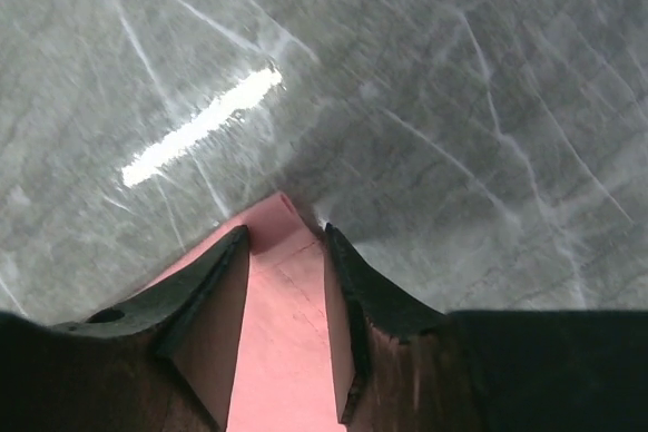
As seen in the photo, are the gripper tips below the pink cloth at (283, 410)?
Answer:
No.
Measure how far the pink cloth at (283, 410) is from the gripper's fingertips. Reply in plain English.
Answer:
It's 3.7 in.
